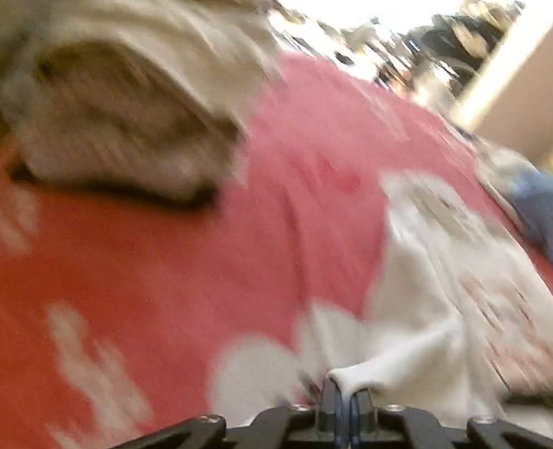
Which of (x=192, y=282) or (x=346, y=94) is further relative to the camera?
(x=346, y=94)

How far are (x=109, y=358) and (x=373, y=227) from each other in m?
0.347

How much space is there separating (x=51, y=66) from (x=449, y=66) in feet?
7.584

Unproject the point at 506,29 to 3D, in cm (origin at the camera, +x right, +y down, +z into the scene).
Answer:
(119.2, -113.9, 191.6)

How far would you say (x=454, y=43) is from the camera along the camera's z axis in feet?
6.898

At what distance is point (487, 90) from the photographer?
188.4 centimetres

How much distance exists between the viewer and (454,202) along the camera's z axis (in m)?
0.665

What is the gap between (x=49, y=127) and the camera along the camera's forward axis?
339 millimetres

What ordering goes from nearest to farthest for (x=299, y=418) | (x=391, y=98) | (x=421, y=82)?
(x=299, y=418) → (x=391, y=98) → (x=421, y=82)

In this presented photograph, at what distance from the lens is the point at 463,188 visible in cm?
72.5

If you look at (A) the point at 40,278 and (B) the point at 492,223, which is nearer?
(A) the point at 40,278

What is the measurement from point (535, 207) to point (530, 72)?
1.383 meters

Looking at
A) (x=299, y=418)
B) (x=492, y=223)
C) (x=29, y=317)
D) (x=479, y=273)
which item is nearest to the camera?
(x=299, y=418)

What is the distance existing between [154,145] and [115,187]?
70 millimetres

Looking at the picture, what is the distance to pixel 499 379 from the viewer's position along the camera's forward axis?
1.258 ft

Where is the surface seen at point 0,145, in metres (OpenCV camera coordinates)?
(-0.305, -0.099, 0.388)

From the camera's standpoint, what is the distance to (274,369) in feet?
1.038

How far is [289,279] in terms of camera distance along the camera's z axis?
0.394 meters

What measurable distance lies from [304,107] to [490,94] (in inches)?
62.11

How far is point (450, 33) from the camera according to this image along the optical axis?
6.855 feet

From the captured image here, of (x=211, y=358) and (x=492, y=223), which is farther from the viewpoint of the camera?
(x=492, y=223)

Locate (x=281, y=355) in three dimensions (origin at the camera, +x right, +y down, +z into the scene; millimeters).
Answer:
(3, 105, 328)

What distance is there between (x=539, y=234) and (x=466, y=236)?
0.224 metres
